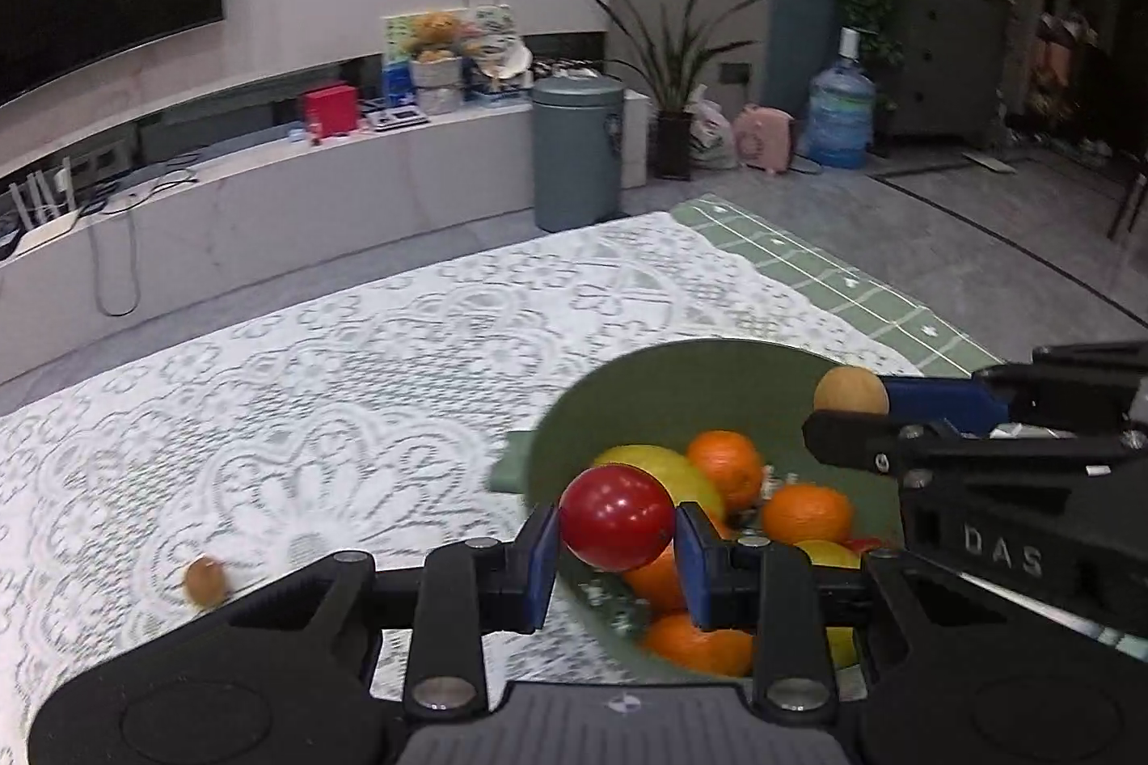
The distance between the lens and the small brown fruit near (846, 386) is 193 millimeters.
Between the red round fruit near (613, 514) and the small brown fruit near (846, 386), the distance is 95 millimeters.
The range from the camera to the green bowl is 321 millimeters.
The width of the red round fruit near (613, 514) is 29 millimeters.
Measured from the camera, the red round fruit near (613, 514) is 146 millimeters away.
